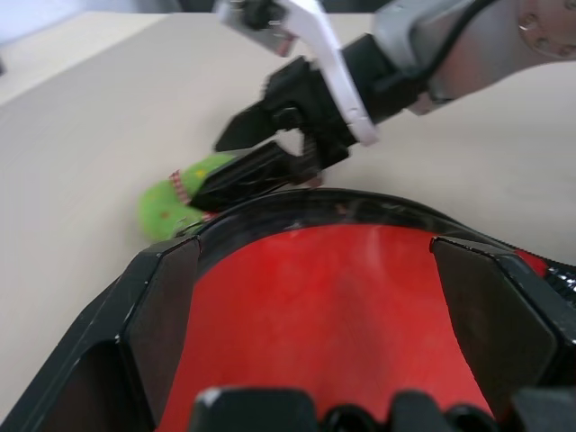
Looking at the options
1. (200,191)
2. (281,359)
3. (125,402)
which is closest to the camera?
(125,402)

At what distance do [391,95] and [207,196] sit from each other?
11.6 cm

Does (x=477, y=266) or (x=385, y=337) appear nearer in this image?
(x=477, y=266)

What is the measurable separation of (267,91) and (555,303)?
17.6 cm

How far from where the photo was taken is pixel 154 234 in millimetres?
210

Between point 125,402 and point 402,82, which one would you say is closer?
point 125,402

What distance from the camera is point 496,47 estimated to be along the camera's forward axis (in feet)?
0.532

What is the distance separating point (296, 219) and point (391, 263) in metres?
0.054

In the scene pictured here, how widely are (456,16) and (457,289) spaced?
13.2cm

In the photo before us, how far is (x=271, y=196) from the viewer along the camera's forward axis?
0.632ft

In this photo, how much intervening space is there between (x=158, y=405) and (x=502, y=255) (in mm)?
78

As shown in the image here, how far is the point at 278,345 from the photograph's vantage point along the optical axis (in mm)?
152

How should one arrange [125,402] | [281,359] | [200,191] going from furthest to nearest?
1. [200,191]
2. [281,359]
3. [125,402]

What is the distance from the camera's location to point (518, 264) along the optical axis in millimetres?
73

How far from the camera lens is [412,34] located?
169mm

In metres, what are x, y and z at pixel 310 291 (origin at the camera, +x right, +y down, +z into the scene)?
(0.011, 0.035, 0.171)

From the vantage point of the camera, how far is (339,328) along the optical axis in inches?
6.14

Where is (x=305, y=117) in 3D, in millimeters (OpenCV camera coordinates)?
(10, -55, 195)

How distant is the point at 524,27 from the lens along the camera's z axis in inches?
6.08

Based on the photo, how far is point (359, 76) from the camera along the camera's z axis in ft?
0.593

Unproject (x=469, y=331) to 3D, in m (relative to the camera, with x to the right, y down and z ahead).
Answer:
(0.043, 0.027, 0.082)

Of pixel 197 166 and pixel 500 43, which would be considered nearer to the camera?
pixel 500 43

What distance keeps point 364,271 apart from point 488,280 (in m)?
0.102
